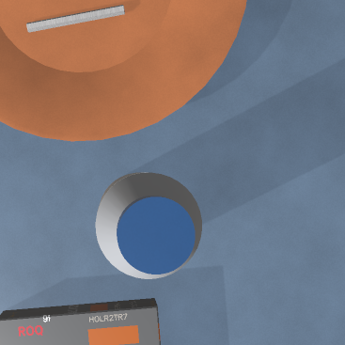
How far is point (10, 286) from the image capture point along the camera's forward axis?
12.52 inches

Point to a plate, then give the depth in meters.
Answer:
[83, 58], 0.319 meters

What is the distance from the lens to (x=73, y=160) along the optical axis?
0.323 metres

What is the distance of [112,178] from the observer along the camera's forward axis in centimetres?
32.5

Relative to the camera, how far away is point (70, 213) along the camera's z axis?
32.2 cm

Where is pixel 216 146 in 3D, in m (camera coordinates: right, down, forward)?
(0.026, -0.016, 0.333)

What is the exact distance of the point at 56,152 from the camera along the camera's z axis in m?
0.321

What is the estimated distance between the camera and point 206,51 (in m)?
0.317

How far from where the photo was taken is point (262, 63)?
33.6 cm

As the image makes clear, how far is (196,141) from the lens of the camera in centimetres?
33.2

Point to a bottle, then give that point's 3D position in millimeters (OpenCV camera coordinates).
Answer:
(148,225), at (-10, 20, 205)
